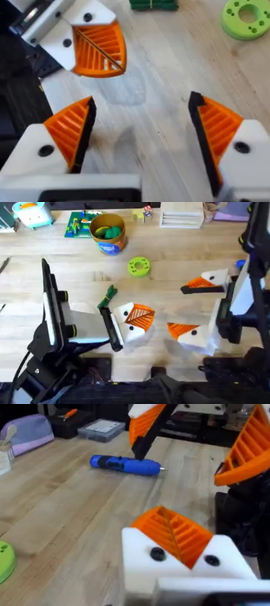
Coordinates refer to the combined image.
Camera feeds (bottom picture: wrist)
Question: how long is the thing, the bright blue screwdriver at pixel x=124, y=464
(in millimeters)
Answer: 231 mm.

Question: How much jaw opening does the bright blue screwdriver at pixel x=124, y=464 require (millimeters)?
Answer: 44 mm.

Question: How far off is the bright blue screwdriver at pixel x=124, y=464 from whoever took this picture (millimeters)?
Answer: 598 mm.

